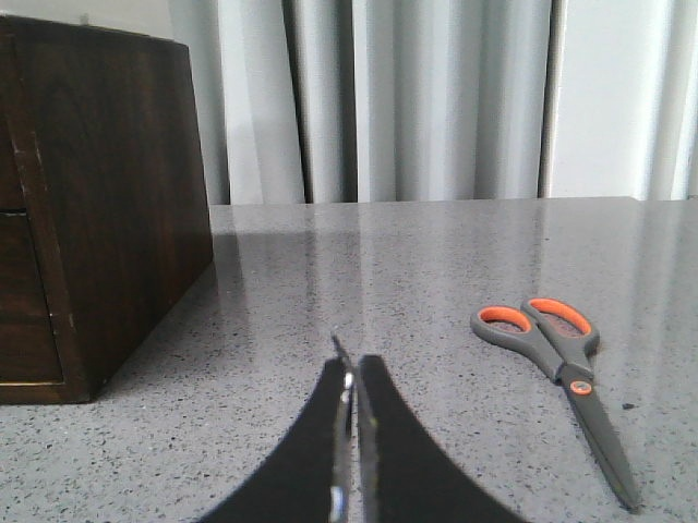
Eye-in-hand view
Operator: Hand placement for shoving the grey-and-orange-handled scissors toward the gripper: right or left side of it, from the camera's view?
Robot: right
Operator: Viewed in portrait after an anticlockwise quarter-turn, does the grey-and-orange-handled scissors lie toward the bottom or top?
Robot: top
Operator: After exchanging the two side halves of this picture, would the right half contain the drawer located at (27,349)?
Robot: yes
